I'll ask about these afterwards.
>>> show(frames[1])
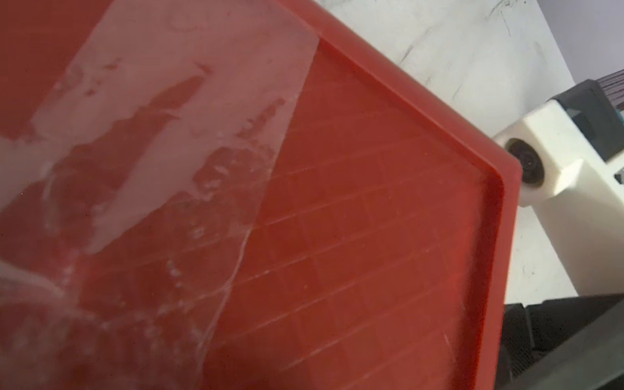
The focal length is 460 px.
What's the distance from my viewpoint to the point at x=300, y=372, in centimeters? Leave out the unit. 9.8
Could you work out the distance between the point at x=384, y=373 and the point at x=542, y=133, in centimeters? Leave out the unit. 11.9
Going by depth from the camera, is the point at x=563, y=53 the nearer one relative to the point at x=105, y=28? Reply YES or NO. NO
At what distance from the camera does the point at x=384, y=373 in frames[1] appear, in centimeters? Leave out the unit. 10.6
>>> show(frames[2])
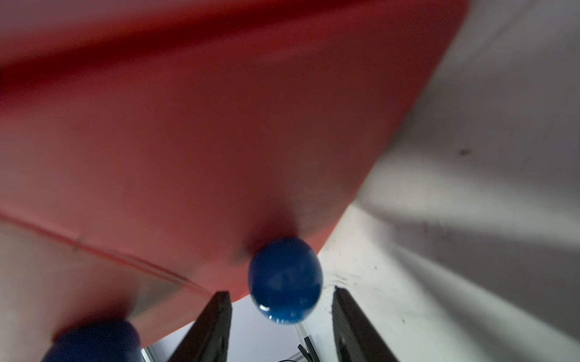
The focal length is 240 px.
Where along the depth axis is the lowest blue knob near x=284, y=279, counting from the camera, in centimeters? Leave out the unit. 8.8
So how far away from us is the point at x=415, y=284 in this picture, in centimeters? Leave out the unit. 8.8
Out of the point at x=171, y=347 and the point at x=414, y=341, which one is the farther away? point at x=171, y=347
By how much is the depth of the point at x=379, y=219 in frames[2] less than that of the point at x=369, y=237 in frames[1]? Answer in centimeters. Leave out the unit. 2.1
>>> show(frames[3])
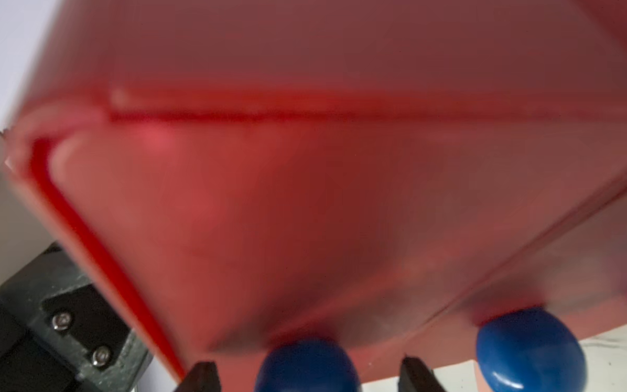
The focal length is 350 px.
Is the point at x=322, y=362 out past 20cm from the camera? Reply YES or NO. NO
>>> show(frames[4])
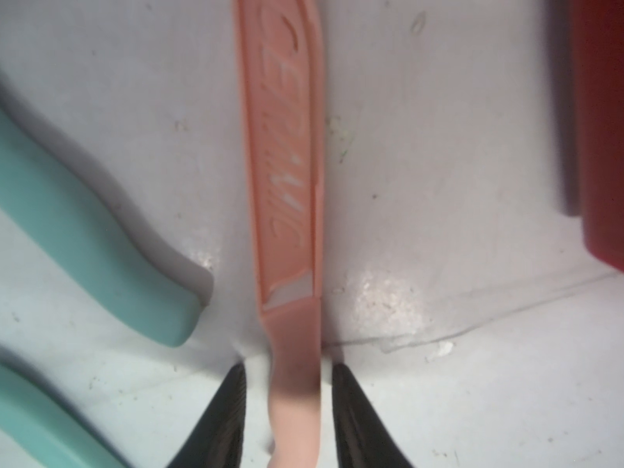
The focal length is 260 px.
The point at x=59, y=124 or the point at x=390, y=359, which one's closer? point at x=59, y=124
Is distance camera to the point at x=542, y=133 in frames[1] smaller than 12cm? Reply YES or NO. NO
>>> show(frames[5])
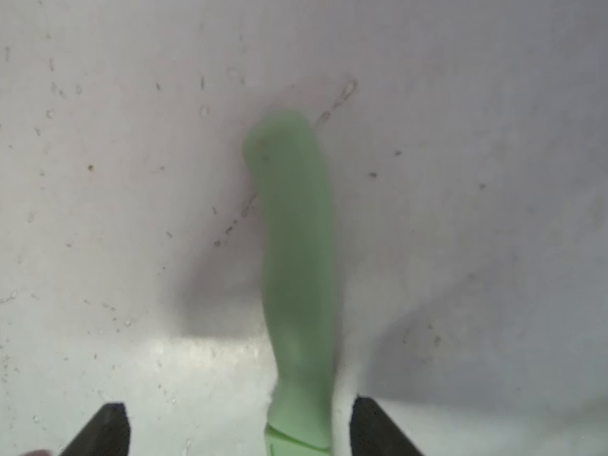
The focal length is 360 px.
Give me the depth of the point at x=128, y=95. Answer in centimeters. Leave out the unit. 9.2
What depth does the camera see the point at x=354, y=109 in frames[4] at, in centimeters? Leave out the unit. 6.2
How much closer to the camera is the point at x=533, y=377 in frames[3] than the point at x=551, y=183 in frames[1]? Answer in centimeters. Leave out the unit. 6.3
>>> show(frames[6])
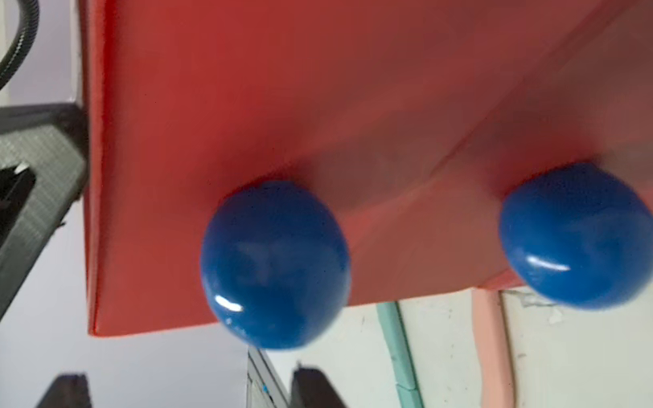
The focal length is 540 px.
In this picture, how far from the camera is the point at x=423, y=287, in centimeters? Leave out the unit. 21.2
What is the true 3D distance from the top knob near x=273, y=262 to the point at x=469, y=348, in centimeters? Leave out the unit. 29.3
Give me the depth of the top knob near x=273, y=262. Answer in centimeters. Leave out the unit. 10.7
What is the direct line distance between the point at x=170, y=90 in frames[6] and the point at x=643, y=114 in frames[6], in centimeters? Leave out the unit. 10.2
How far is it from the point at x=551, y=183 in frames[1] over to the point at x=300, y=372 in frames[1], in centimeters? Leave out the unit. 13.1
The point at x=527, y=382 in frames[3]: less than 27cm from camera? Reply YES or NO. YES
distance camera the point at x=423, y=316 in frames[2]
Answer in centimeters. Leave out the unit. 9.1
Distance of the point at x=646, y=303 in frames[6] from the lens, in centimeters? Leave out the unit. 27.4
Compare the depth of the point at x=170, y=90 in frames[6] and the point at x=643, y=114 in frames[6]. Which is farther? point at x=643, y=114 in frames[6]
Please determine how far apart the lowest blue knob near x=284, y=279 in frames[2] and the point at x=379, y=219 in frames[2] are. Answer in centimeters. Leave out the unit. 4.2
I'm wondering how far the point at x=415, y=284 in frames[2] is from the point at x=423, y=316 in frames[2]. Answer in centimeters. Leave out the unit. 1.2
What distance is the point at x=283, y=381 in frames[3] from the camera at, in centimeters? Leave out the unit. 9.4
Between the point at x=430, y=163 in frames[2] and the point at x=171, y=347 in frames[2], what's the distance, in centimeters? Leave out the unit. 82.4
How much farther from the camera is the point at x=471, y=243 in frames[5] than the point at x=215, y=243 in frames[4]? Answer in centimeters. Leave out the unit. 2.5
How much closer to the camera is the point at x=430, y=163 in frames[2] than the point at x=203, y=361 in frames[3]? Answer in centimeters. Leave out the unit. 3.0
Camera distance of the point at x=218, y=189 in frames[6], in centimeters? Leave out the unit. 11.3
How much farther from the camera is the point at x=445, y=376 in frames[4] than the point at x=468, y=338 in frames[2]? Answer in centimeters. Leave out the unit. 2.5
